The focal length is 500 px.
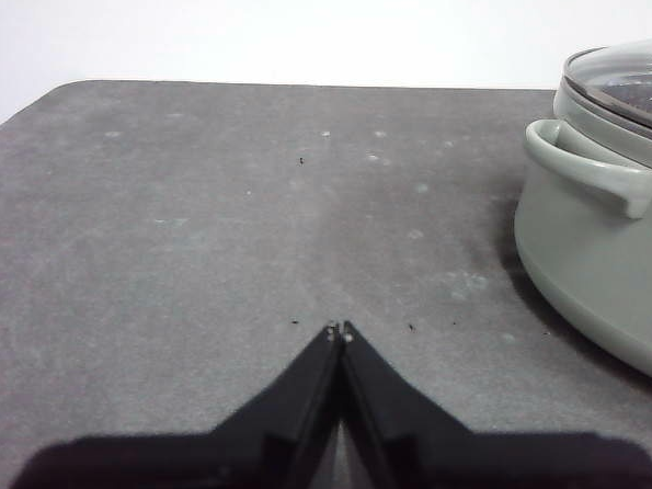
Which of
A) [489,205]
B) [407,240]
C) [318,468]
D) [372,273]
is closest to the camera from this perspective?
[318,468]

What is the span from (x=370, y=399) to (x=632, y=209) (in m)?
0.20

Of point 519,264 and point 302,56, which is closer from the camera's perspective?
point 519,264

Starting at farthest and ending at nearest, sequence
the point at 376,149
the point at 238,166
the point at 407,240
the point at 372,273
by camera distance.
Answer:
the point at 376,149, the point at 238,166, the point at 407,240, the point at 372,273

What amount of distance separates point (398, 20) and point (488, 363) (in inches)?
23.12

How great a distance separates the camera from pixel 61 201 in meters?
0.43

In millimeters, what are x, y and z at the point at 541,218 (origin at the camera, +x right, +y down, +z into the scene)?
(129, -15, 296)

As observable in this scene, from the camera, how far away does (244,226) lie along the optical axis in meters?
0.41

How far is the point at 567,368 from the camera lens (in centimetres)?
28.3

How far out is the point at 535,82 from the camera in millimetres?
781

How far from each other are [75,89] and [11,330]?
1.664 feet

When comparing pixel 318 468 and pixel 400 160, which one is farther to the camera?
pixel 400 160

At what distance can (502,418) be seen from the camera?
25.6cm

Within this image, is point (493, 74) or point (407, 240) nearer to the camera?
point (407, 240)

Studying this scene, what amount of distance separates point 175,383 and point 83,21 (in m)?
0.63

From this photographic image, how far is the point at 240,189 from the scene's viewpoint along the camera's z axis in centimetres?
45.9

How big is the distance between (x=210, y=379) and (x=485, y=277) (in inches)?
7.91

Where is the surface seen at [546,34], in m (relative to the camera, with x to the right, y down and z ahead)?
(0.330, -0.315, 0.738)

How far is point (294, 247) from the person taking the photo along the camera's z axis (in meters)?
0.38

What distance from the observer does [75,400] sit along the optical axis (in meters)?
0.26

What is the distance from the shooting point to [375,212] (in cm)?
43.0

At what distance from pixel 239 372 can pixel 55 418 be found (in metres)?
0.09

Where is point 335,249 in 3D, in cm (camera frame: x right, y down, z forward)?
(0.8, 0.4, 38.1)
